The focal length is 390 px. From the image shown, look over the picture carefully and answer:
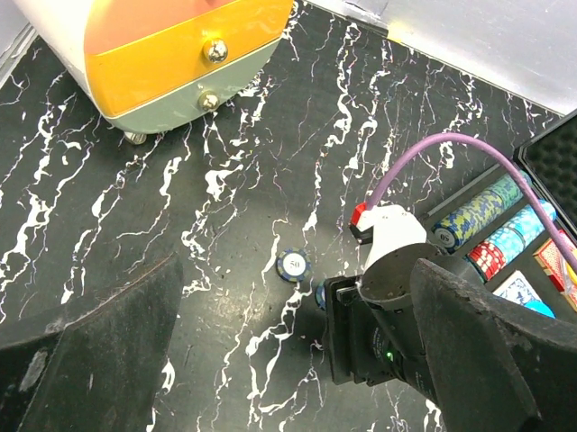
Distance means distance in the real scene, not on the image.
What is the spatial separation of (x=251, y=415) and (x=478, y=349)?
1.174ft

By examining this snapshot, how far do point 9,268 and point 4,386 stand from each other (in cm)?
39.7

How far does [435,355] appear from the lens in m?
0.120

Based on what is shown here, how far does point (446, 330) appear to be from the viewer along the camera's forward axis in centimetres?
11.1

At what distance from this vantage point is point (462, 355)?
0.101 metres

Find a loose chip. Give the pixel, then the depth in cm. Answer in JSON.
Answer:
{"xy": [292, 265], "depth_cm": 45.2}

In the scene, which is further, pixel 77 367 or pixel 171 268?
pixel 171 268

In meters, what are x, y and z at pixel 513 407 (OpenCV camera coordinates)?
(0.045, 0.039, 0.076)

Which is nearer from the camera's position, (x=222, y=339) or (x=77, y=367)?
(x=77, y=367)

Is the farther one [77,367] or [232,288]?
[232,288]

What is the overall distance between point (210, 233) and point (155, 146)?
0.125 m

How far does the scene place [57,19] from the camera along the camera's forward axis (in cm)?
29.6

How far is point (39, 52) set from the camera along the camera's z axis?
46.8 cm

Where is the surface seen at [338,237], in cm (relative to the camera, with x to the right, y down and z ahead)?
(6.3, 2.6, 48.7)

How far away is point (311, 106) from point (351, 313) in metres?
0.318

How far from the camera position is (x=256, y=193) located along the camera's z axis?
47.9cm

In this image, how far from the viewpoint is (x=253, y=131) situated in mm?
506

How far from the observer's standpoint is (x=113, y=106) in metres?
0.348
